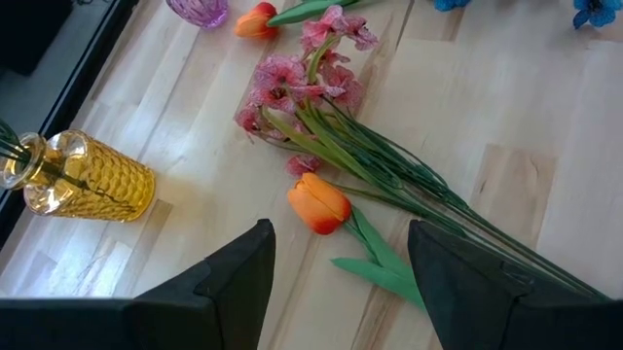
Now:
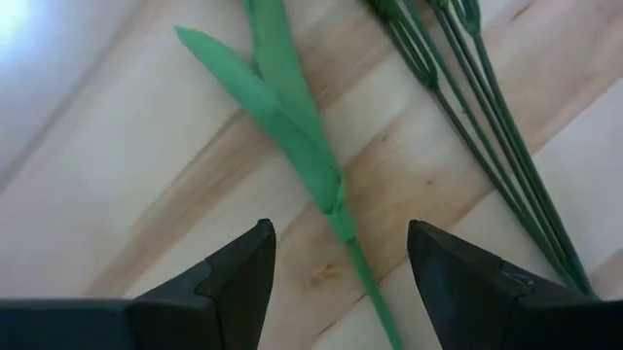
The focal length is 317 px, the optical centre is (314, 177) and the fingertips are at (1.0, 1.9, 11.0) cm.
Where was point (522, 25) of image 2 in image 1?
[486, 193]
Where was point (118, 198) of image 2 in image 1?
out of view
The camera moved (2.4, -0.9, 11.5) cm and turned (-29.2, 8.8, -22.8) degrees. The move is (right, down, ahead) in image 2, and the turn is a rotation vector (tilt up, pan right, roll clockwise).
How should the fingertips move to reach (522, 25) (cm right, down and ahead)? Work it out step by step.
Same point in image 1: (486, 193)
Lens distortion: small
With the camera's turn undone = (486, 193) rotated by (29.2, -8.8, 22.8) degrees = (448, 89)
Disparity in x = 448 - 522 = -74 px
Pixels from centre = 448 - 314 = 134 px
Depth = (focal length · move right - pixels from centre · move ahead) / disparity = (317 · 2.4 - 134 · 11.5) / (-74) = (760.8 - 1541) / (-74) = -780.2 / (-74) = 10.5 cm
Right of the camera = (x - centre x) · depth / focal length = (522 - 314) · 10.5 / 317 = 6.9 cm
Down from the camera = (y - centre y) · depth / focal length = (25 - 177) · 10.5 / 317 = -5.0 cm
From the fingertips = (right, down, depth) - fingertips = (6.9, -5.0, 10.5) - (1.0, 1.9, 11.0) = (5.9, -6.9, -0.5) cm
Between the fingers? no
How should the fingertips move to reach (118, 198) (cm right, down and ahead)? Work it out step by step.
Same point in image 1: out of view, so can't triangulate
Estimated depth ≈ 12.8 cm
Right of the camera = (x - centre x) · depth / focal length = (118 - 314) · 12.8 / 317 = -7.9 cm
Down from the camera = (y - centre y) · depth / focal length = (198 - 177) · 12.8 / 317 = 0.8 cm
From the fingertips = (right, down, depth) - fingertips = (-7.9, 0.8, 12.8) - (1.0, 1.9, 11.0) = (-8.9, -1.1, 1.8) cm
Between the fingers? no
